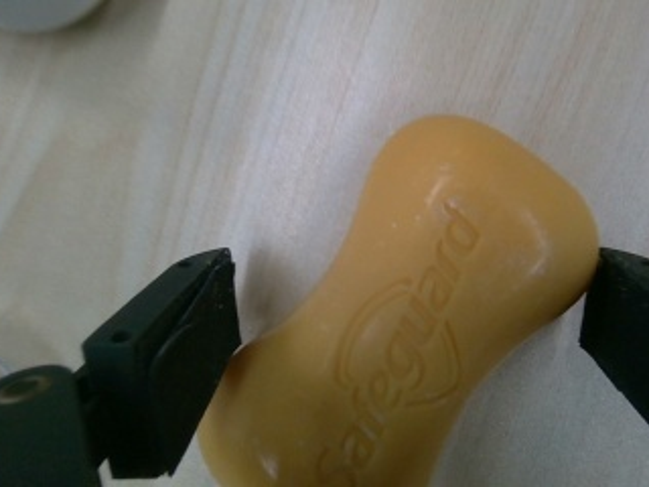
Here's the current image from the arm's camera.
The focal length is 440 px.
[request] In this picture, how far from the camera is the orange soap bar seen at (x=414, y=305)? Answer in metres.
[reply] Maybe 0.074 metres.
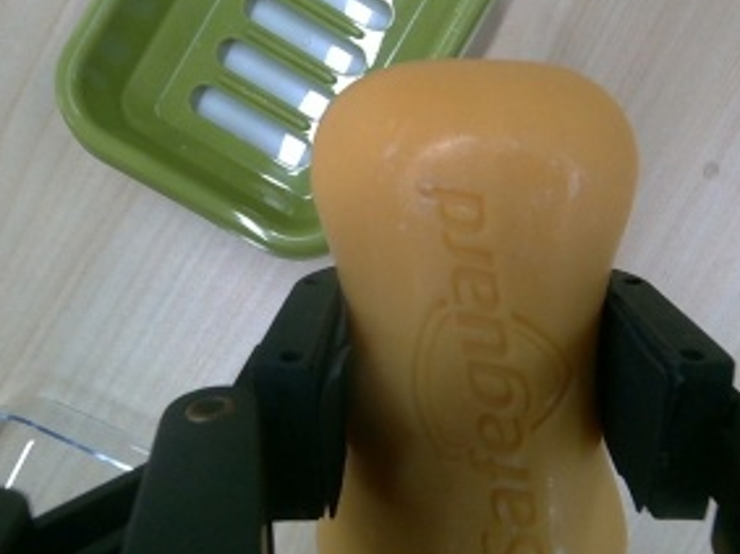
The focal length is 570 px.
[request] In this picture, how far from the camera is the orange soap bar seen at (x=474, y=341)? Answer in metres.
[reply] Maybe 0.077 metres.
